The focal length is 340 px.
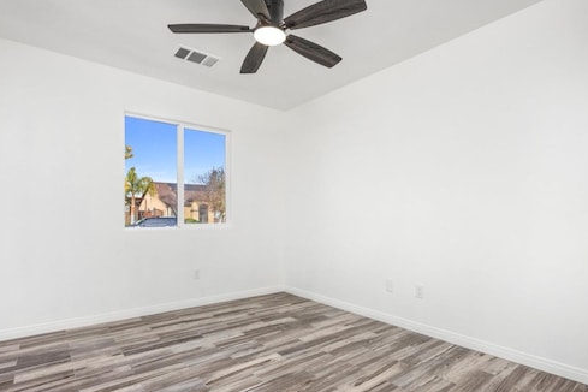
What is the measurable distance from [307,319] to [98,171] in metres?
2.72

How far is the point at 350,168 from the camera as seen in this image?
4.06 metres

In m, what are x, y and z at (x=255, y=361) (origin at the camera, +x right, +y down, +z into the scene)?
(-0.30, 1.30, 2.56)

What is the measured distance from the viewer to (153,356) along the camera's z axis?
2.65 metres

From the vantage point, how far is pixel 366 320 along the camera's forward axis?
11.7 feet

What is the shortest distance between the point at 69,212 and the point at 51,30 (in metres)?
1.63

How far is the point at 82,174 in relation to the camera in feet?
11.4

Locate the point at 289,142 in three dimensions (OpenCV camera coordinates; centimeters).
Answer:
(-7, -78, 508)

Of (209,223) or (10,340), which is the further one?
(209,223)

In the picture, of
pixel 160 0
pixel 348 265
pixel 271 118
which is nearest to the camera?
pixel 160 0

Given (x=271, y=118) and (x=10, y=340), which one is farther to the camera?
(x=271, y=118)

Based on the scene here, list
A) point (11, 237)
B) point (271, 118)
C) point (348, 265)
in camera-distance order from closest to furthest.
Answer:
point (11, 237)
point (348, 265)
point (271, 118)

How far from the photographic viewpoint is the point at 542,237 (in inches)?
96.9

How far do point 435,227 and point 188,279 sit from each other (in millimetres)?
2894

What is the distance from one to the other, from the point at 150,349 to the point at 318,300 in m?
2.20

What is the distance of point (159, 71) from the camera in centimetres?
380

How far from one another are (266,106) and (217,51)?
1668 millimetres

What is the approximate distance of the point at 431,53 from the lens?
3276mm

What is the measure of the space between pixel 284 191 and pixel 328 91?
5.13 ft

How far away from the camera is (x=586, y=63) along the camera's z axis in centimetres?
235

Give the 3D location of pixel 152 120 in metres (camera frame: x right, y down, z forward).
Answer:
(-1.69, -0.89, 4.10)

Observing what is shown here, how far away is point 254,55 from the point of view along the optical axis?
2766 millimetres

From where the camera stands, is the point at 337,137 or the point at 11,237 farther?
the point at 337,137
